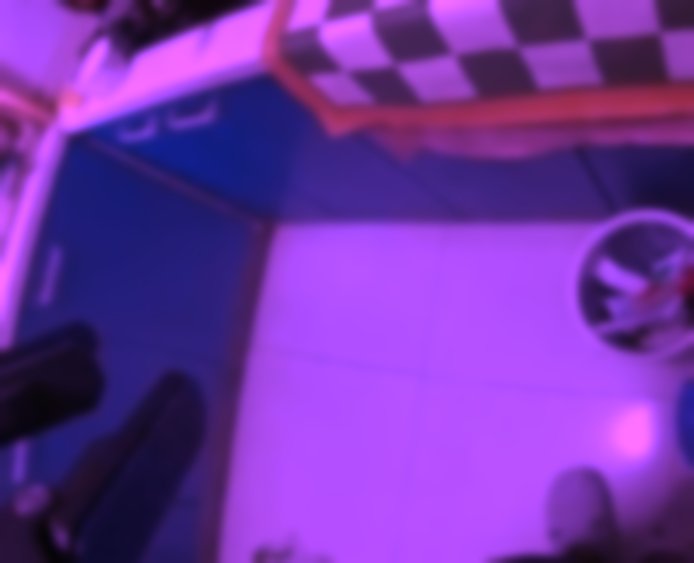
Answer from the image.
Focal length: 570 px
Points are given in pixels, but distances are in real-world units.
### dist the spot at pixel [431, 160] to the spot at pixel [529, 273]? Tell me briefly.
Close to 0.43 m.

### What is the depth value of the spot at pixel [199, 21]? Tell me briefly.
Maybe 0.83 m.

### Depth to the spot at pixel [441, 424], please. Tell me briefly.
Its depth is about 1.27 m.

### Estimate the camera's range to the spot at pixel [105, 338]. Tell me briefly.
Depth: 1.30 m.

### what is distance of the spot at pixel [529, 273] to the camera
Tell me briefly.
It's roughly 1.23 m from the lens.

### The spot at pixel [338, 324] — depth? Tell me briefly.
It's about 1.52 m away.

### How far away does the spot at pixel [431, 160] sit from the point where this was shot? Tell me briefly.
Somewhere near 0.95 m.

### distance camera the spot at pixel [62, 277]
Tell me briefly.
Estimated at 1.18 m.

